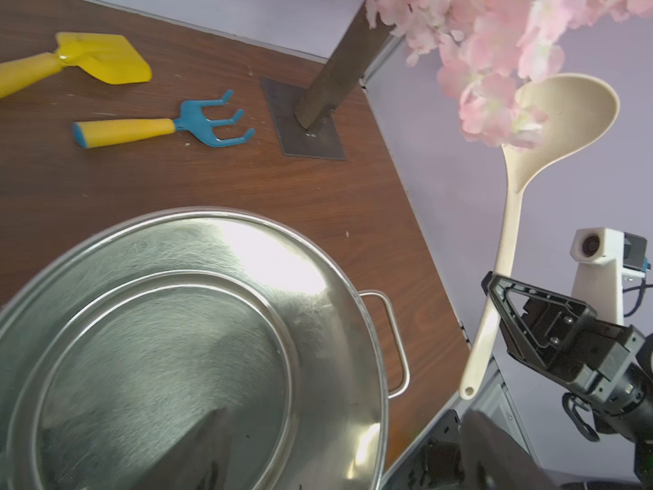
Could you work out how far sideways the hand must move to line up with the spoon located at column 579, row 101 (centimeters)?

Right: 20.9 centimeters

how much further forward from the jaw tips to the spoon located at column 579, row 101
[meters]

0.227 meters

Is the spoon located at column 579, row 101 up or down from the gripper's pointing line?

Up

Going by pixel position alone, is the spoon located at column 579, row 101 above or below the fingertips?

Above

